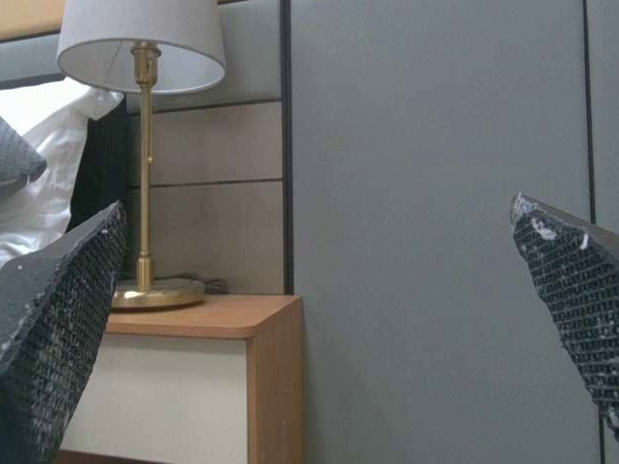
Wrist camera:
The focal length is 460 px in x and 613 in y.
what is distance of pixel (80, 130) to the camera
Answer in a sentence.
The distance between the lens and pixel (80, 130) is 86.1 cm.
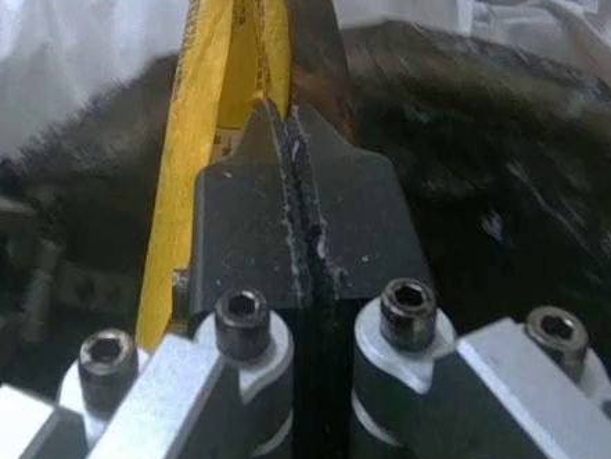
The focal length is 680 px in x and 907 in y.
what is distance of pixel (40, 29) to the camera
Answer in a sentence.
The distance between the lens and pixel (40, 29) is 36.1 cm.
